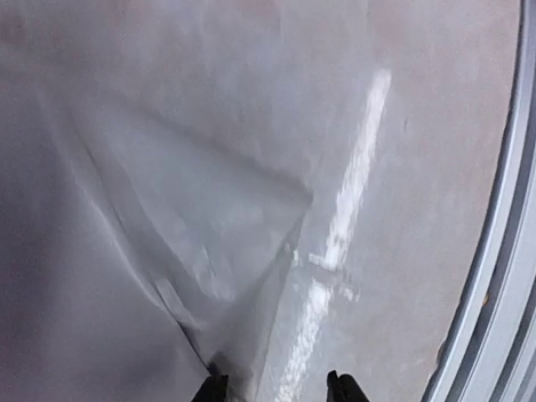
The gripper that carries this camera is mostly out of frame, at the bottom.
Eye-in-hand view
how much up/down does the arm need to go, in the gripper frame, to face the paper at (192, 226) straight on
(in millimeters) 11 mm up
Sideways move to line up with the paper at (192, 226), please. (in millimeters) 31 mm to the left
